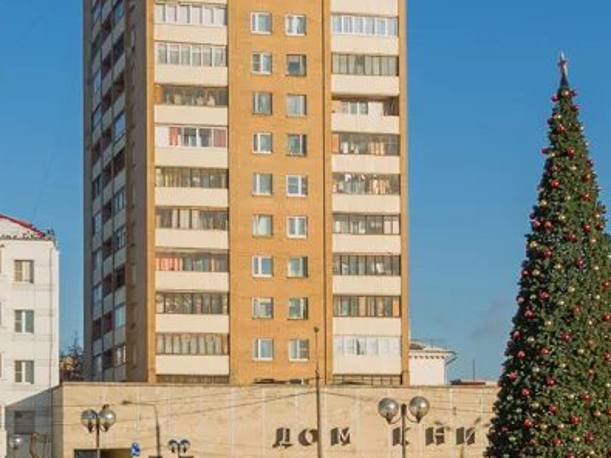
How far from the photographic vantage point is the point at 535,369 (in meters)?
40.7

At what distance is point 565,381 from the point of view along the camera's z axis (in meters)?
40.5

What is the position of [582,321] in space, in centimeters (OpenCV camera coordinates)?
(616, 205, 4090)

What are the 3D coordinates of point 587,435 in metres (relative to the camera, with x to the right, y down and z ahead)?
(6.21, 4.55, 40.54)

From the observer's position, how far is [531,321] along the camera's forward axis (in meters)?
41.2

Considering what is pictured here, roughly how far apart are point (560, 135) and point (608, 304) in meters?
4.00

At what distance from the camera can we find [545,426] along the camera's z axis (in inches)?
1597

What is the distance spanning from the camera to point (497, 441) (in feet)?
137

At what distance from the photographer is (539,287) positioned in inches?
1621

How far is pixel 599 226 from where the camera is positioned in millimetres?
41589

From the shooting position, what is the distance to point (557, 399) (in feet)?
133

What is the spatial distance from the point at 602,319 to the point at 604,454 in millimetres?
2982

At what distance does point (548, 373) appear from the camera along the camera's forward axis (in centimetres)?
4055

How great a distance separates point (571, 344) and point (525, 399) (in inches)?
63.6

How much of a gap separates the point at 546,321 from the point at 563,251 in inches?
63.6

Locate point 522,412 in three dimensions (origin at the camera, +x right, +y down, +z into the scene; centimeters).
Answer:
(483, 409, 4101)
